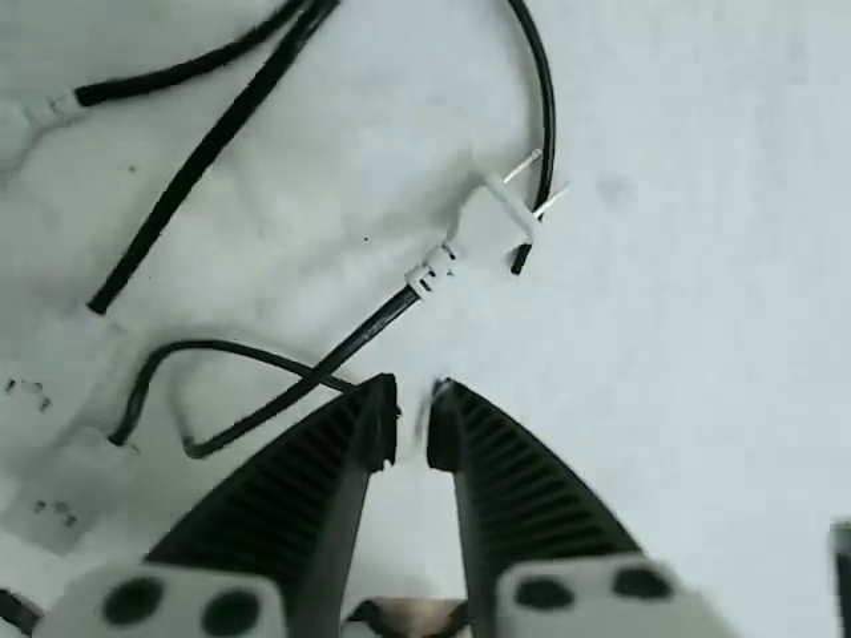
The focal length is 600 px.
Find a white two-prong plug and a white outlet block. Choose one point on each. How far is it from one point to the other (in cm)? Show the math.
White two-prong plug: at (495, 225), depth ≈ 17.8 cm
White outlet block: at (57, 355), depth ≈ 18.5 cm
Gap across the image ≈ 14.0 cm
Depth gap = 18.5 - 17.8 = 0.7 cm
Total distance = √(gap across the image² + depth gap²) = √(14.0² + 0.7²) = 14.0 cm
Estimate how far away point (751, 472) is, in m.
0.226
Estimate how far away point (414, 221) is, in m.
0.181
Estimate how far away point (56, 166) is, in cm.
17.5
